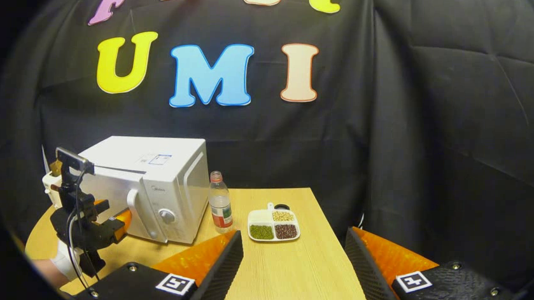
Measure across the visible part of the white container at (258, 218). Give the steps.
Actual size ≈ 15.6 cm
Edges: (247, 222), (298, 222)
Apparent size = 298 − 247 = 51 px
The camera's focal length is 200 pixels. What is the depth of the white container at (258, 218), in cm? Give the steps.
Distance = focal length × actual size ÷ apparent size = 200 × 15.6 ÷ 51 = 61.2 cm
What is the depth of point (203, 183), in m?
0.61
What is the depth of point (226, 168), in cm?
86.9
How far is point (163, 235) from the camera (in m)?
0.42
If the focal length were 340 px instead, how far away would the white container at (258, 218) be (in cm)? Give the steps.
Distance = focal length × actual size ÷ apparent size = 340 × 15.6 ÷ 51 = 104.0 cm
